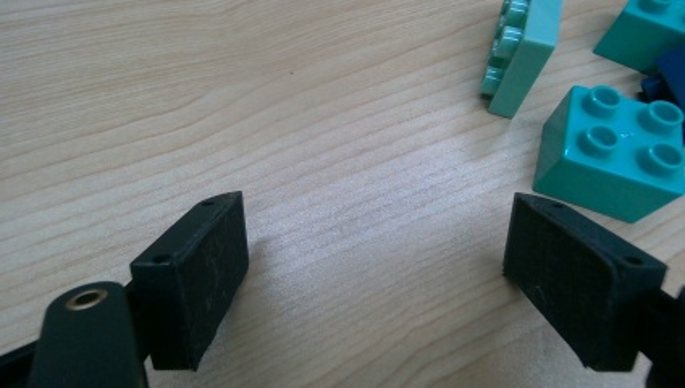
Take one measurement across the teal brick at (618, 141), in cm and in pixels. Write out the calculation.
True size ≈ 3.6 cm
Opposite edges: (600, 212), (629, 99)
Apparent size = sqrt((629 - 600)^2 + (212 - 99)^2) = 117 px
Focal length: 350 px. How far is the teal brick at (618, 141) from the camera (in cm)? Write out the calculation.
Depth = focal length * true size / apparent size = 350 * 3.6 / 117 = 10.8 cm
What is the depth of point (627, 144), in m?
0.101
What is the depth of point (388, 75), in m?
0.141
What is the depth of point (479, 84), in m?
0.139
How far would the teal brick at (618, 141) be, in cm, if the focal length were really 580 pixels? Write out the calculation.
Depth = focal length * true size / apparent size = 580 * 3.6 / 117 = 17.8 cm
